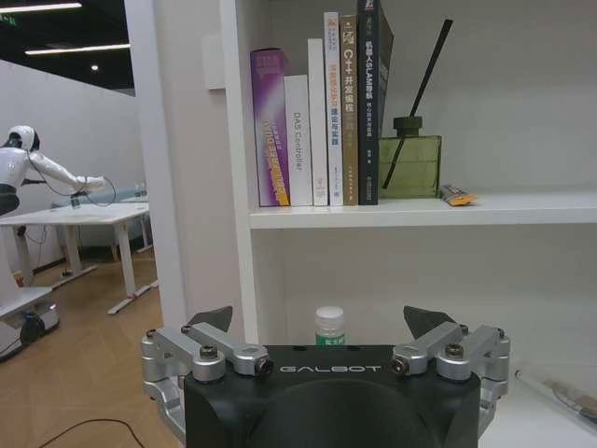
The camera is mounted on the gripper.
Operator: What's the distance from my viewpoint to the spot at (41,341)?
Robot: 2.42 m
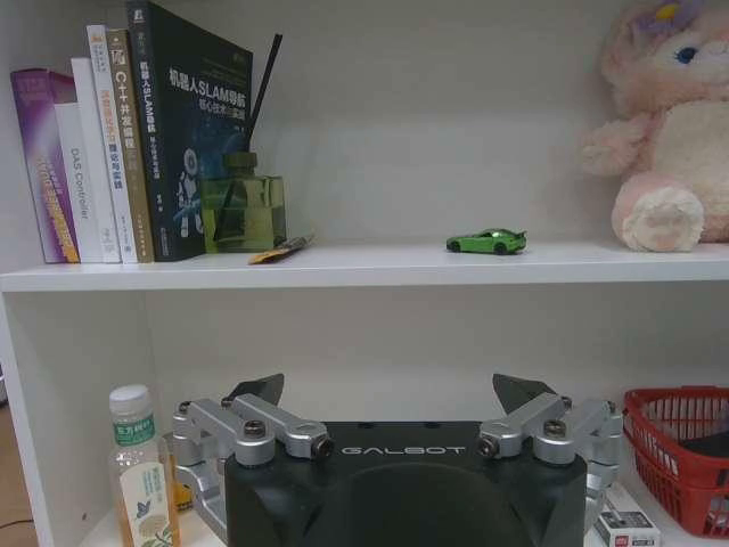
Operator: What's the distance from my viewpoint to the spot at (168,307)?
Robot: 0.69 m
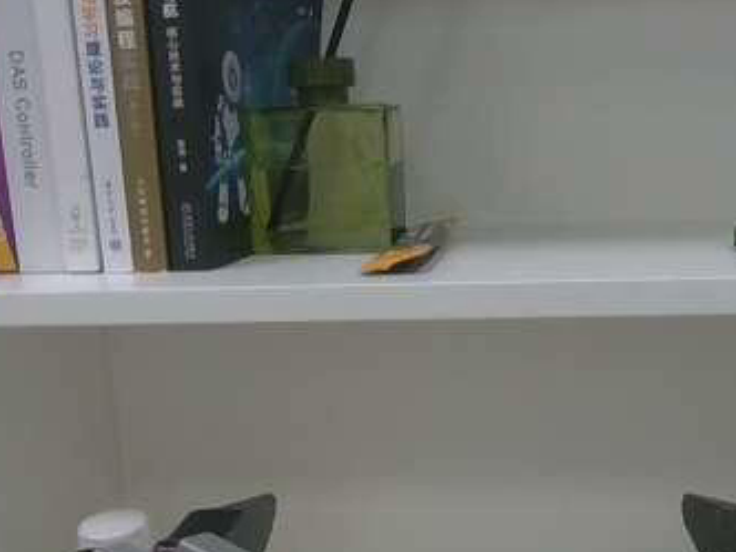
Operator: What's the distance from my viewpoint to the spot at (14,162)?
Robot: 0.51 m
